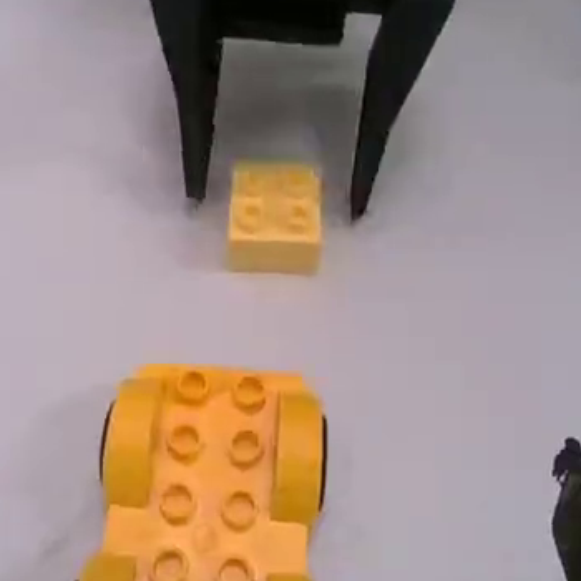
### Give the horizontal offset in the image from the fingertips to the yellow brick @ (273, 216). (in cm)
Right by 1.2 centimeters

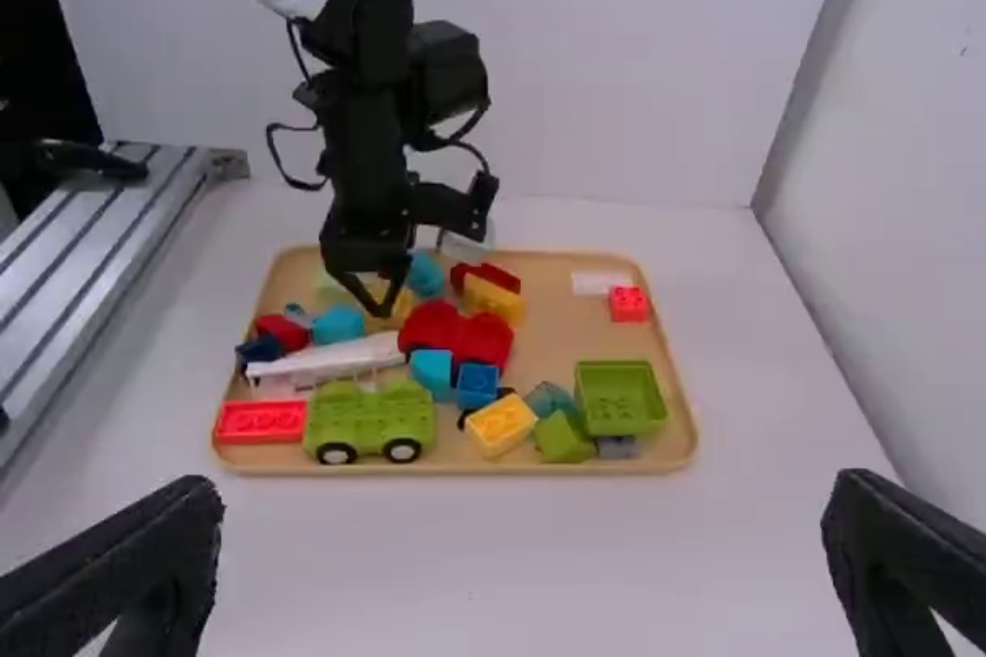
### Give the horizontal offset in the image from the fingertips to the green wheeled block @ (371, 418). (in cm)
Left by 11.7 centimeters

